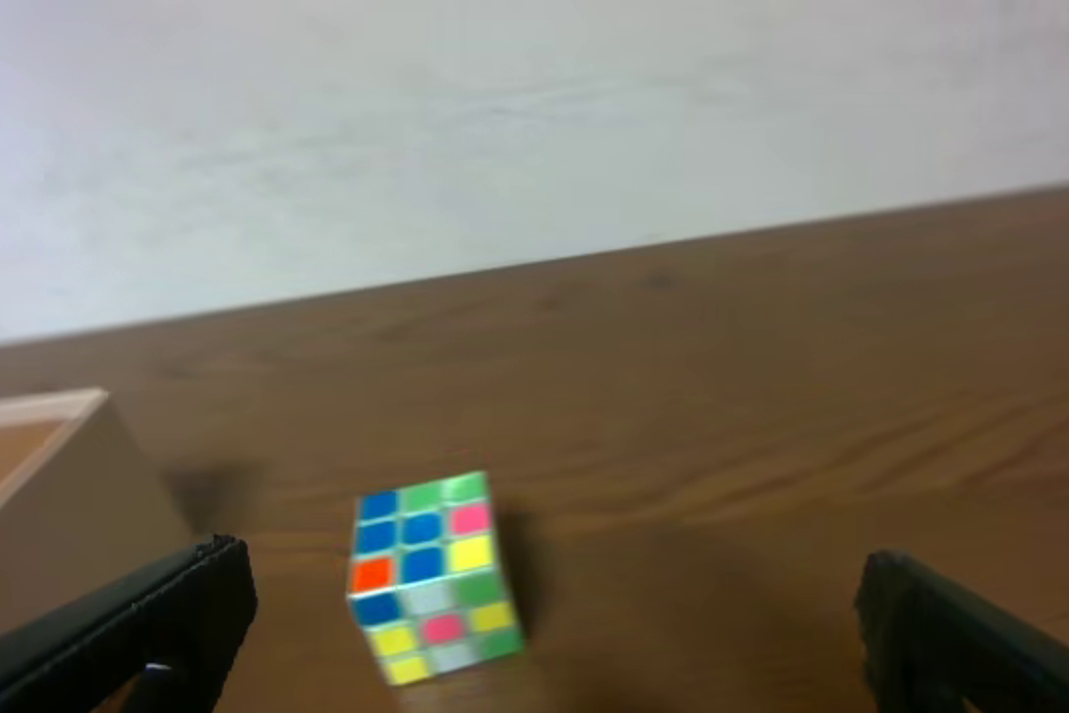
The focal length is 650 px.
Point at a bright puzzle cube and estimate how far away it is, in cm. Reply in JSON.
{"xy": [432, 612], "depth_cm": 24.7}
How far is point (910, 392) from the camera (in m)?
0.376
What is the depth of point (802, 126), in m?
0.554
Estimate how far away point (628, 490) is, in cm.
34.3
